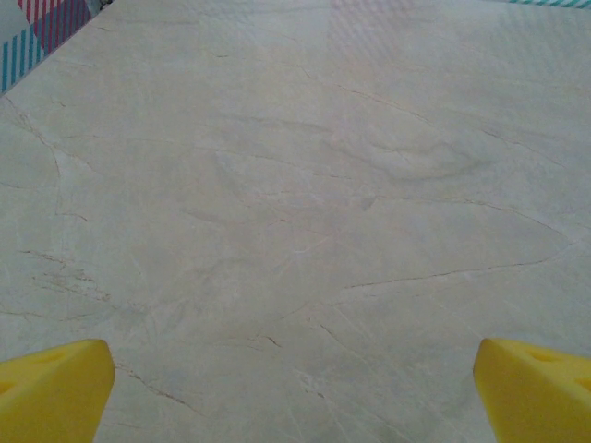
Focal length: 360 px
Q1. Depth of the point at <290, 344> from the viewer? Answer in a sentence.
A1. The point at <290, 344> sits 14.9 centimetres from the camera.

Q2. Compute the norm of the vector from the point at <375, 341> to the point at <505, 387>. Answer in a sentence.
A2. The vector from the point at <375, 341> to the point at <505, 387> has a length of 7.1 centimetres.

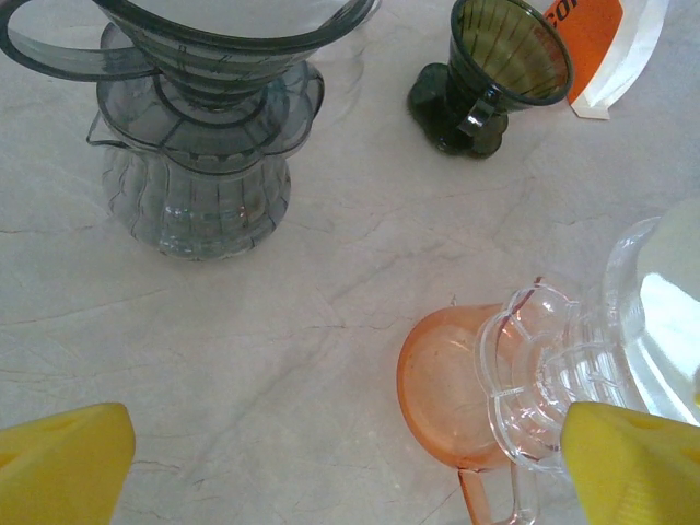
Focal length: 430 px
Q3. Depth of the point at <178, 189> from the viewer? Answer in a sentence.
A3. The point at <178, 189> sits 20.9 centimetres from the camera.

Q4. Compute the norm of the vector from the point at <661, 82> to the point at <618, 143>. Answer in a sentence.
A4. The vector from the point at <661, 82> to the point at <618, 143> has a length of 15.8 centimetres.

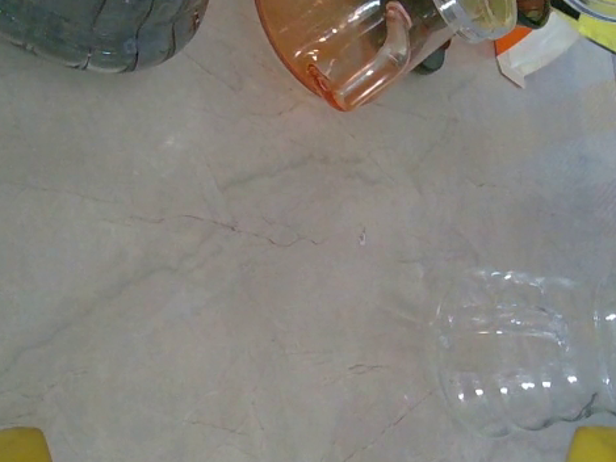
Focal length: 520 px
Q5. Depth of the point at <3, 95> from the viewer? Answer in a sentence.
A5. The point at <3, 95> sits 17.3 centimetres from the camera.

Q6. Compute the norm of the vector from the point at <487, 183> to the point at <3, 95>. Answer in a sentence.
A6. The vector from the point at <487, 183> to the point at <3, 95> has a length of 34.4 centimetres.

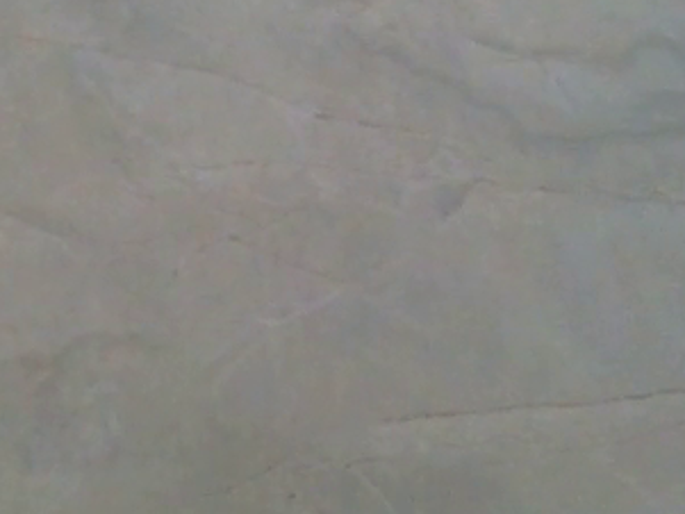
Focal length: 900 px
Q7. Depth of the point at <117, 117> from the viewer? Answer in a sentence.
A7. The point at <117, 117> sits 19.7 centimetres from the camera.

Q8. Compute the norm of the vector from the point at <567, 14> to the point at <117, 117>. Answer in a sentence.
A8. The vector from the point at <567, 14> to the point at <117, 117> has a length of 11.3 centimetres.

